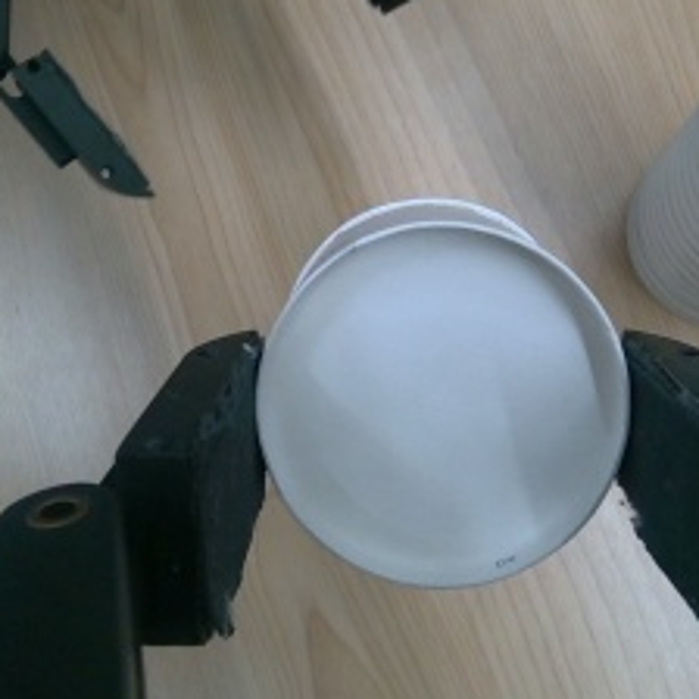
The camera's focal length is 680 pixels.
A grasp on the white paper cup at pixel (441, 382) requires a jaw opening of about 4.9 centimetres.
